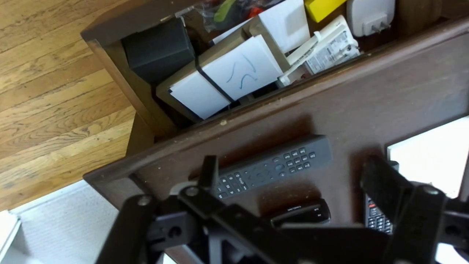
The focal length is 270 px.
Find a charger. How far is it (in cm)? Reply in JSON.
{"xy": [370, 16], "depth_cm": 34.9}
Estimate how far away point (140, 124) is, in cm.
37.2
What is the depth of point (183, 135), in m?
0.29
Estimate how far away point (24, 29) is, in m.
0.80
